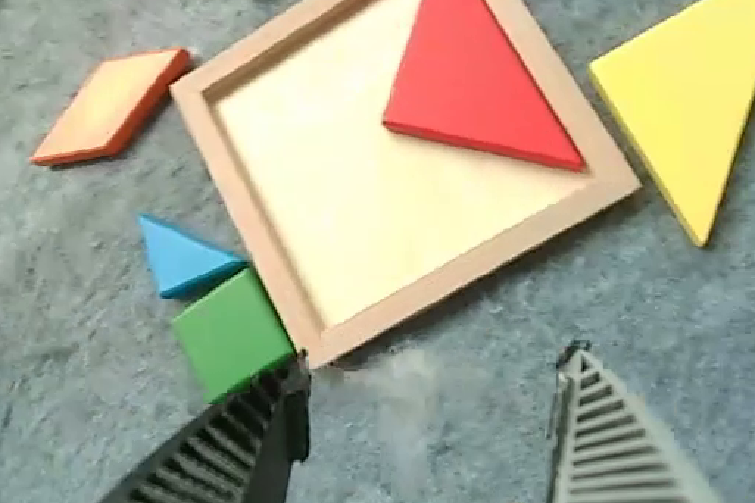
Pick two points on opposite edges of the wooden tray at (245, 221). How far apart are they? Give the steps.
True size ≈ 12.1 cm
Edge pixels: (234, 222), (551, 45)
Size in pixels = √((551 - 234)² + (222 - 45)²) = 363 px
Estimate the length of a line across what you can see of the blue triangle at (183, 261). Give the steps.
True size ≈ 2.4 cm
Edge pixels: (166, 298), (194, 238)
Size in pixels = √((194 - 166)² + (298 - 238)²) = 66 px
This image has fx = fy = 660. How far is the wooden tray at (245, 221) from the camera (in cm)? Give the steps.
Depth = focal length · true size / size in pixels = 660 · 12.1 / 363 = 22.0 cm
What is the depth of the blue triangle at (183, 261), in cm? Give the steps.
Depth = focal length · true size / size in pixels = 660 · 2.4 / 66 = 24.0 cm
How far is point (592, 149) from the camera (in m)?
0.21
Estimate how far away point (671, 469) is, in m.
0.09
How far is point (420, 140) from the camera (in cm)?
22.9
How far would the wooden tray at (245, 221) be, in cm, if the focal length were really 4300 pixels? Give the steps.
Depth = focal length · true size / size in pixels = 4300 · 12.1 / 363 = 143.3 cm
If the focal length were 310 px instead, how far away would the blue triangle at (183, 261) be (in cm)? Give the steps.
Depth = focal length · true size / size in pixels = 310 · 2.4 / 66 = 11.3 cm
